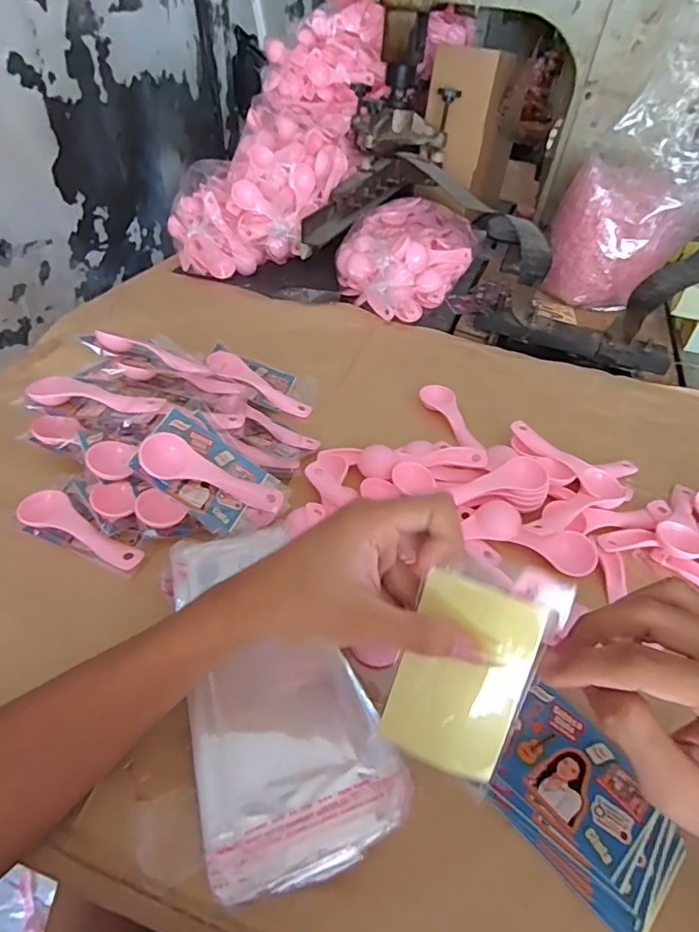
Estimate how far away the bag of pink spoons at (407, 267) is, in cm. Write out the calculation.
Edge pixels: (447, 207), (379, 317)
True span ≈ 19.0 cm
Span in pixels = √((447 - 379)² + (317 - 207)²) = 129 px
Focal length ≈ 510 px
Distance from the camera = focal length × true span / span in pixels = 510 × 19.0 / 129 = 75.1 cm
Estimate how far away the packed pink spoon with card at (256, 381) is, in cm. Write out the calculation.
Edge pixels: (210, 354), (311, 413)
True span ≈ 12.1 cm
Span in pixels = √((311 - 210)² + (413 - 354)²) = 117 px
Distance from the camera = focal length × true span / span in pixels = 510 × 12.1 / 117 = 52.7 cm
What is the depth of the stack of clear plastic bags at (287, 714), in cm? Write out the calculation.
Edge pixels: (275, 525), (319, 882)
True span ≈ 22.3 cm
Span in pixels = √((319 - 275)² + (882 - 525)²) = 360 px
Distance from the camera = focal length × true span / span in pixels = 510 × 22.3 / 360 = 31.6 cm
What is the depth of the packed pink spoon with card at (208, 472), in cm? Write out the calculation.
Edge pixels: (153, 428), (272, 523)
True span ≈ 11.9 cm
Span in pixels = √((272 - 153)² + (523 - 428)²) = 152 px
Distance from the camera = focal length × true span / span in pixels = 510 × 11.9 / 152 = 39.9 cm
